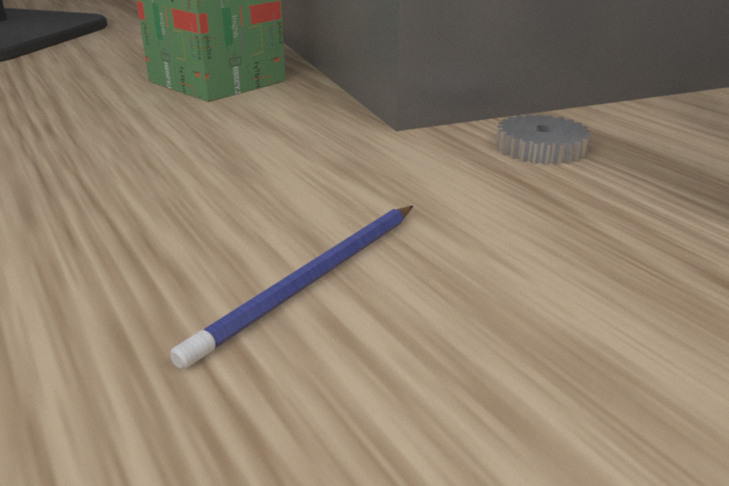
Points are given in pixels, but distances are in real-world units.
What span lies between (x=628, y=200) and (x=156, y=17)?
32.4cm

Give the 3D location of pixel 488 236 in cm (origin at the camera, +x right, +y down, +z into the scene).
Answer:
(5.2, -0.3, 28.1)

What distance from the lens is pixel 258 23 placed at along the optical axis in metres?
0.451

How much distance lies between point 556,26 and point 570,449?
298 mm

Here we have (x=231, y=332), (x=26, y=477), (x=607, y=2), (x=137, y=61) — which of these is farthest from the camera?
(x=137, y=61)

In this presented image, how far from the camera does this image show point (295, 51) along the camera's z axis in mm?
565

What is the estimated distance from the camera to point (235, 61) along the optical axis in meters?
0.446

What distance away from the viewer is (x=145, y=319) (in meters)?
0.228

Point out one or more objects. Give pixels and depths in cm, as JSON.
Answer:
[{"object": "gear", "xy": [543, 139], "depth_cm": 35.1}]

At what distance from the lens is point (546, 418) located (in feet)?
0.616

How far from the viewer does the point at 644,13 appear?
42.1 centimetres

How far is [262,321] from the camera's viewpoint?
22.7cm

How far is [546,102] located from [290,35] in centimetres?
24.9

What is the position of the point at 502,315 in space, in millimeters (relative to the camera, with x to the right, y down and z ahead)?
(48, 25, 231)

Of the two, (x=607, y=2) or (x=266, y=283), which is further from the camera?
(x=607, y=2)

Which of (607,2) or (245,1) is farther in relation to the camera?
(245,1)

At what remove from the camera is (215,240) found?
0.277 meters

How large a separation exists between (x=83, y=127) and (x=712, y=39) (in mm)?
414
